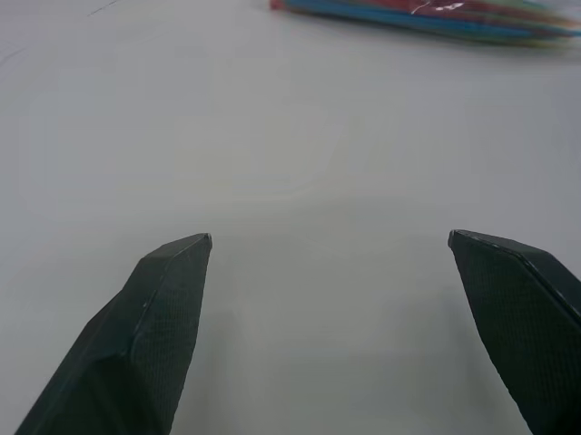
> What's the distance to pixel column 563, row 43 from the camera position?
approx. 18.9 cm
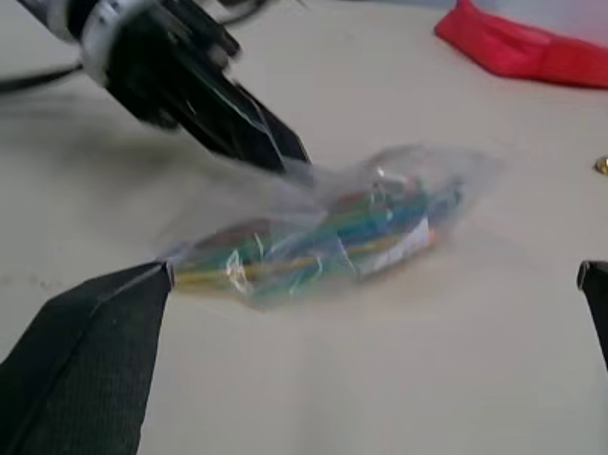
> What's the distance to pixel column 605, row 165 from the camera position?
approx. 47.7 cm
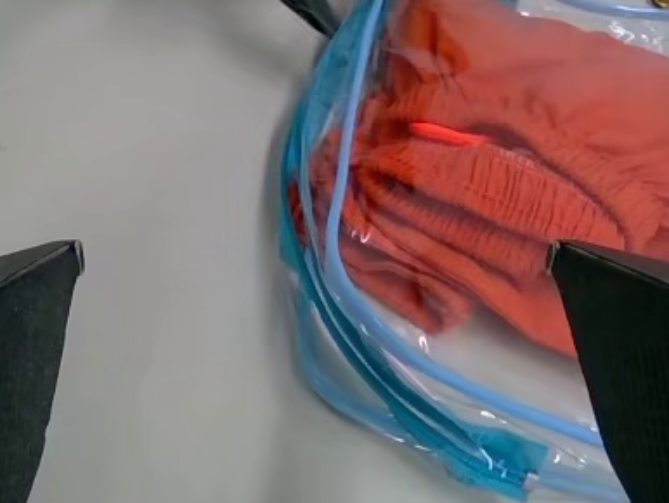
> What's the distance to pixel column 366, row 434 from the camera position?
approx. 20.2 cm
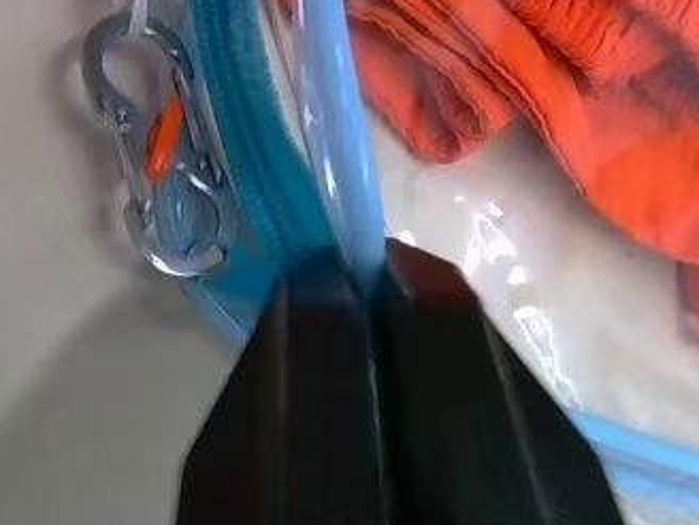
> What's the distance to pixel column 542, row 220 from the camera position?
approx. 16.0 cm
